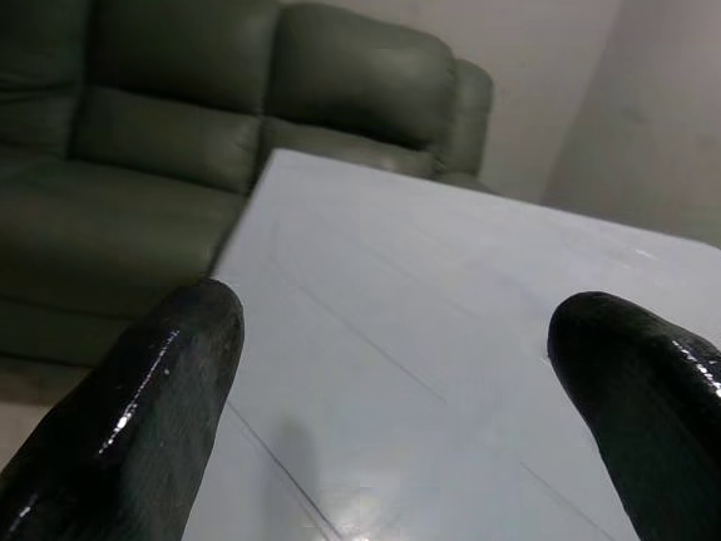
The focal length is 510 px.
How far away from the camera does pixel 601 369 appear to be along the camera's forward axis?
8.5 centimetres

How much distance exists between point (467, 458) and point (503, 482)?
2.1 centimetres

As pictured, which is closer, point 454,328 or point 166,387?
point 166,387

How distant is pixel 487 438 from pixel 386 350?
3.43 inches

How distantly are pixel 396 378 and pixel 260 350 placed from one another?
0.08 metres

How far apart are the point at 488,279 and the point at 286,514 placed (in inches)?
13.41

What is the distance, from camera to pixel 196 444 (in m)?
0.08

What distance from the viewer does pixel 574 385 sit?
0.09m

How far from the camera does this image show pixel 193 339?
7.6 cm

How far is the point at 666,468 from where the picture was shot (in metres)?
0.07

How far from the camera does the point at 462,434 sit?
0.28 m

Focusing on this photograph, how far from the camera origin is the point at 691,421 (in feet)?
0.21

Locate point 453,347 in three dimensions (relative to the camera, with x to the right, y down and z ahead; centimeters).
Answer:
(6.7, 5.5, 36.4)

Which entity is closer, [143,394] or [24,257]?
[143,394]

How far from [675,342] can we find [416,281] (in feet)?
1.24

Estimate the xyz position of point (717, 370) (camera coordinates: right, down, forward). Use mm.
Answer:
(48, 14, 68)

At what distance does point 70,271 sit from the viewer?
947mm

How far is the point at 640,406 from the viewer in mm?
74

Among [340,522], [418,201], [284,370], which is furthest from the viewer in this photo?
[418,201]

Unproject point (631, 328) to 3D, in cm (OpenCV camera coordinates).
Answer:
(4.4, 0.9, 8.2)

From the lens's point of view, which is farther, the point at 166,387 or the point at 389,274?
the point at 389,274

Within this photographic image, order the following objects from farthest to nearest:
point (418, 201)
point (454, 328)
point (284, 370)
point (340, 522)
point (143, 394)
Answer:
point (418, 201) → point (454, 328) → point (284, 370) → point (340, 522) → point (143, 394)

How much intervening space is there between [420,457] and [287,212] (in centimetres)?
33.5
